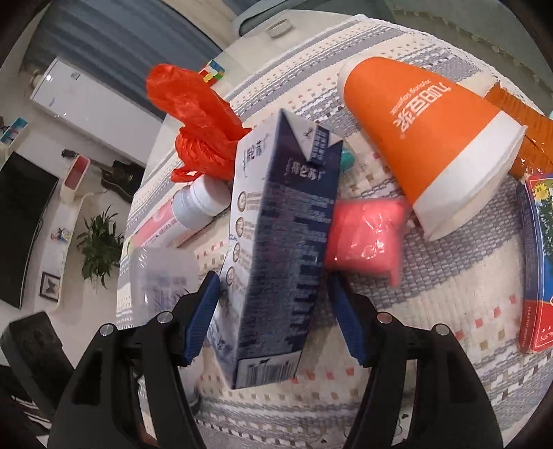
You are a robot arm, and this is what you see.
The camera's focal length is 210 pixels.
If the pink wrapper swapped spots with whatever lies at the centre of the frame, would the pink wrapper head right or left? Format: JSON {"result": "left"}
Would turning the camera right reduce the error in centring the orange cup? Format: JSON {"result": "yes"}
